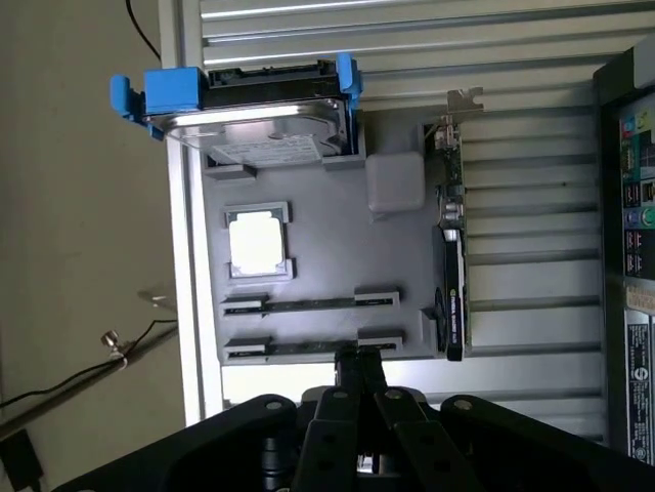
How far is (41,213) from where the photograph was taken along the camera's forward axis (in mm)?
1244

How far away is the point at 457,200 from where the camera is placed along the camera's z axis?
25.9 cm

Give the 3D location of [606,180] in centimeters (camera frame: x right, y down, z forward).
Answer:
(21.9, -5.4, 31.2)

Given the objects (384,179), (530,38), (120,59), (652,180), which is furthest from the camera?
(120,59)

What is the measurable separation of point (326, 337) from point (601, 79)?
29.7 centimetres

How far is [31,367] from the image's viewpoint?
1.270m

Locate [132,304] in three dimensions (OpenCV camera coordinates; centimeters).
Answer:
(-60.0, 16.8, 123.7)

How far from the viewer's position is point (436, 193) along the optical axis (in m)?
0.300

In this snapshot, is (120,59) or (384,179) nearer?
(384,179)

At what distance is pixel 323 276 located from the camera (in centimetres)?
33.8

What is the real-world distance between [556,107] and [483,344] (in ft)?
0.677

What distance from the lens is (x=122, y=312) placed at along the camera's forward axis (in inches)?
48.80

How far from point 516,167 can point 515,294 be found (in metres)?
0.106

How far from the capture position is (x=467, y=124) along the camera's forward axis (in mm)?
336

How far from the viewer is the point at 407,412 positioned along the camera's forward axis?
0.102 metres

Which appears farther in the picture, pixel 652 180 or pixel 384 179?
pixel 652 180

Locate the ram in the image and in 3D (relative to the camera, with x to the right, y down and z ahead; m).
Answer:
(298,346), at (-0.024, 0.081, 0.338)

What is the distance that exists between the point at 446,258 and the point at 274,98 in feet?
0.480
